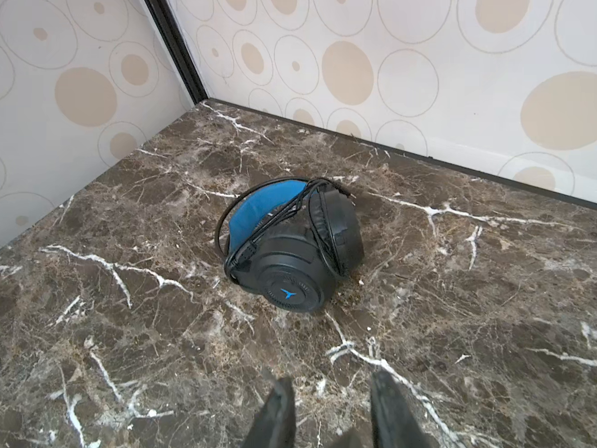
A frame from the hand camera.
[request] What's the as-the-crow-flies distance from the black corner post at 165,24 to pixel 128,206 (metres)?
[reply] Somewhere around 0.396 m.
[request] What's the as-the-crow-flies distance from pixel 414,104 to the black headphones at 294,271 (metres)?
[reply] Somewhere around 0.347 m.
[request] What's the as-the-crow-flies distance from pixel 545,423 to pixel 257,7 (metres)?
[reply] Somewhere around 0.676 m.
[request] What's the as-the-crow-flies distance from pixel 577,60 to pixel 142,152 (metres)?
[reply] Somewhere around 0.745 m.
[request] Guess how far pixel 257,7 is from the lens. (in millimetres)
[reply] It's roughly 546 mm from the lens.
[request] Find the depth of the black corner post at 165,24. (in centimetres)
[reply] Somewhere near 69.1 cm.
